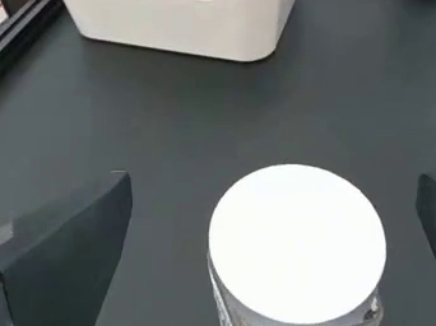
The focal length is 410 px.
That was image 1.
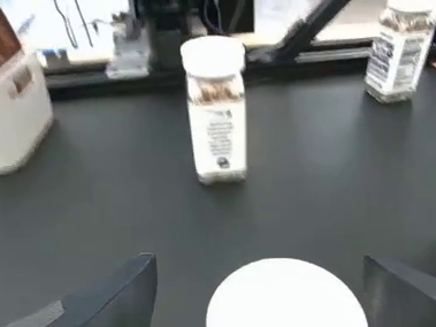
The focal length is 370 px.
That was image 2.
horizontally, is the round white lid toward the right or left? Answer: right
